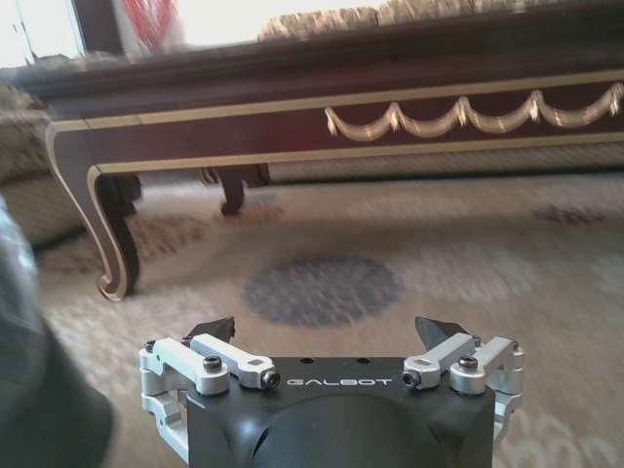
Report the depth value at the surface at 406,184.
[A] 5.87 m
[B] 3.26 m
[C] 10.57 m
[D] 1.81 m
D
Range to the surface at 293,180?
[A] 1.98 m
[B] 1.41 m
[C] 3.90 m
[D] 2.78 m
A
What's the as-the-crow-flies distance from the surface at 23,54 to the surface at 293,180?
[A] 15.36 m
[B] 4.21 m
[C] 2.20 m
[D] 8.04 m
C
Is the surface at 38,253 at less than 0.7 m from the camera?
[A] No
[B] Yes
A
Is the camera more than 1 m away from the surface at 23,54?
[A] Yes
[B] No
A
Let me know whether the surface at 106,334 is farther from the camera than 0.4 m.
[A] Yes
[B] No
A
What is the distance between the camera and the surface at 26,145?
[A] 1.82 m
[B] 1.12 m
B
